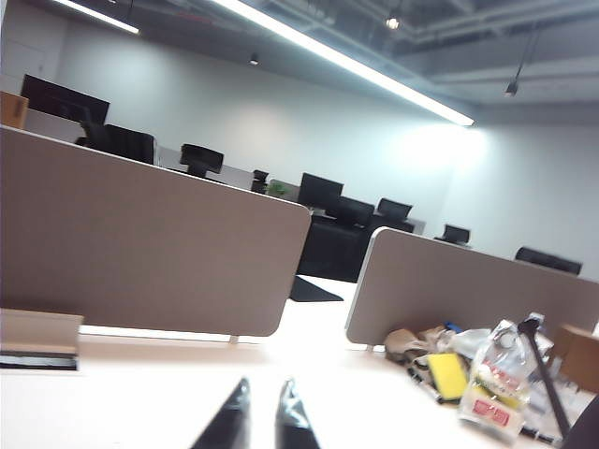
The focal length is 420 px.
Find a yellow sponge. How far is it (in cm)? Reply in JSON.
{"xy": [447, 374], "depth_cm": 101.1}
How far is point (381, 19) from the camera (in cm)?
463.0
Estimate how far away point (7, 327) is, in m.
0.718
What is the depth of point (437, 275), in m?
1.185
